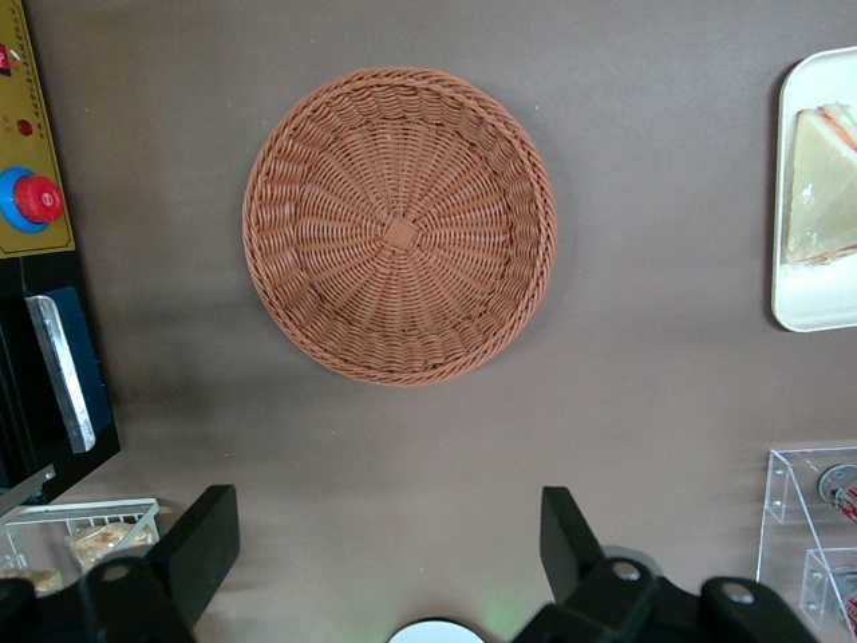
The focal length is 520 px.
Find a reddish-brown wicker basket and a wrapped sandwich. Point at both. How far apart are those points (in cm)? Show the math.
Reddish-brown wicker basket: at (399, 224), depth ~ 52.1 cm
Wrapped sandwich: at (821, 184), depth ~ 50.2 cm
Offset in the image plane ~ 41.3 cm
Depth offset = 52.1 - 50.2 = 1.9 cm
Straight-line distance = sqrt(offset in the image plane**2 + depth offset**2) = sqrt(41.3**2 + 1.9**2) = 41.3 cm
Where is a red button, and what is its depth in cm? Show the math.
Position in the image: (30, 200)
Edge pixels: (38, 177), (38, 223)
Size in pixels = 223 - 177 = 46 px
Physical size ~ 4.1 cm
Depth = focal length * physical size / size in pixels = 520 * 4.1 / 46 = 46.3 cm
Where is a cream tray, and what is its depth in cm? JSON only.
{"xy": [813, 310], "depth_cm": 53.7}
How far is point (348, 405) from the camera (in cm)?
59.5
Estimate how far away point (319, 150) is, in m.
0.501
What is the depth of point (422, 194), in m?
0.512
